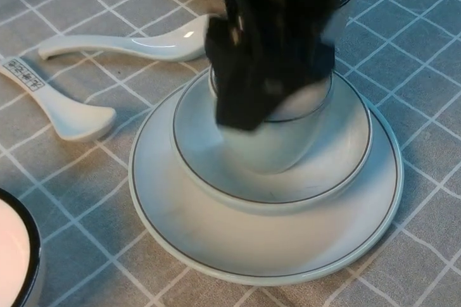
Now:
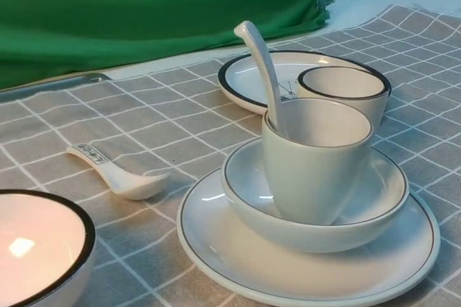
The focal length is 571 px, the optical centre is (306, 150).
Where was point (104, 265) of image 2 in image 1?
[59, 231]
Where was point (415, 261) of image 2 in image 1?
[377, 209]
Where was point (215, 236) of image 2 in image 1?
[171, 190]
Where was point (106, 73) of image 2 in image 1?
out of view
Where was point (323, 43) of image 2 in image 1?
out of view
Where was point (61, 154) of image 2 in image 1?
out of view
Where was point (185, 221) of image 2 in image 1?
[137, 179]
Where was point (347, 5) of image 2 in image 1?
out of view
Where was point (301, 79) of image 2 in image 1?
out of view
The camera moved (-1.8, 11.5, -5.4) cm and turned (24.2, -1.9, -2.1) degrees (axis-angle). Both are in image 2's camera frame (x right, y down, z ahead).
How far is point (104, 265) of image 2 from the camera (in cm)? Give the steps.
In image 1: (59, 231)
Lens distortion: small
With the camera's turn undone = (59, 231) rotated by (-24.2, 1.9, 2.1) degrees = (35, 496)
Disparity in y = 496 - 265 = 231 px
Pixels from centre = 496 - 150 = 346 px
Depth = (focal length * move down - pixels from centre * move ahead) / disparity = (571 * 11.5 - 346 * (-5.4)) / 231 = (6566.5 - (-1868.4)) / 231 = 8434.9 / 231 = 36.5 cm
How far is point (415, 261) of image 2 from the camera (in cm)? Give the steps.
In image 1: (377, 209)
Lens distortion: small
With the camera's turn undone = (377, 209) rotated by (-24.2, 1.9, 2.1) degrees = (401, 486)
Disparity in y = 486 - 261 = 225 px
Pixels from centre = 486 - 150 = 336 px
Depth = (focal length * move down - pixels from centre * move ahead) / disparity = (571 * 11.5 - 336 * (-5.4)) / 225 = (6566.5 - (-1814.4)) / 225 = 8380.9 / 225 = 37.2 cm
